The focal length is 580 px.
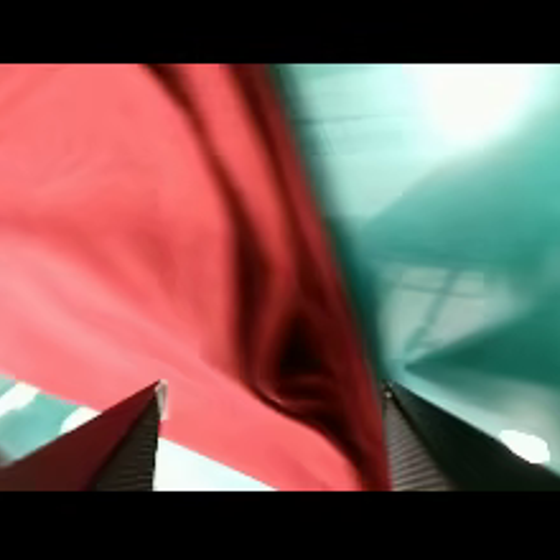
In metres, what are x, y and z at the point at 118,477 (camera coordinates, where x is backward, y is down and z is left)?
(-0.114, 0.040, 0.032)

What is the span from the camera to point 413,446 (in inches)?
5.59

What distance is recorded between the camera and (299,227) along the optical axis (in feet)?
0.52

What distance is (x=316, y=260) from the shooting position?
0.16 metres

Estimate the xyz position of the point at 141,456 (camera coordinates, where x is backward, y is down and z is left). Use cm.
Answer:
(-12.9, 4.0, 3.1)

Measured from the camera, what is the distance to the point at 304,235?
0.520 ft

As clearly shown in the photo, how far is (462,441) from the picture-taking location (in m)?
0.13

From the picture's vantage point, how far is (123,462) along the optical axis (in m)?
0.12

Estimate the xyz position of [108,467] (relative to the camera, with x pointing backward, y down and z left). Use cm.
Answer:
(-10.9, 3.6, 3.3)

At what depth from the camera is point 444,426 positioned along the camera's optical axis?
0.14 meters

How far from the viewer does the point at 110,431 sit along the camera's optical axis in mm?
125

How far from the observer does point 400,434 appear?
0.15m
